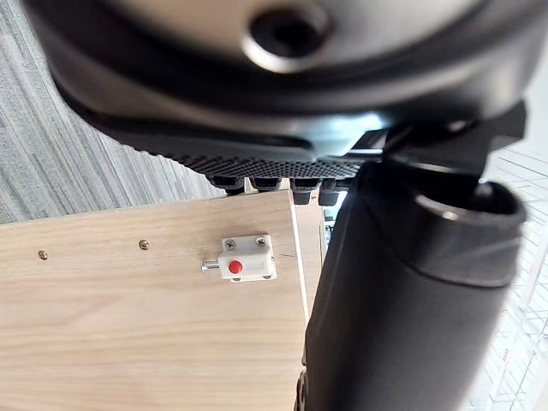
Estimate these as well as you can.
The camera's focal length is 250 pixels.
Tell which is farther away: the red button at (235, 267) or the point at (252, 396). Format: JSON
=> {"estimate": "point at (252, 396)"}
between the point at (480, 88) and the point at (98, 238) which is further from camera
Format: JSON
=> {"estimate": "point at (98, 238)"}
Depth estimate for the point at (118, 247), please. Use m. Format: JSON
=> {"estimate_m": 0.200}
Please give distance of the red button at (235, 267) from the point at (163, 289). Use m. Format: JSON
=> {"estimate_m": 0.076}
Tell me how far it is between the point at (252, 396) and the point at (480, 88). Use m. Format: JSON
=> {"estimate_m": 0.278}
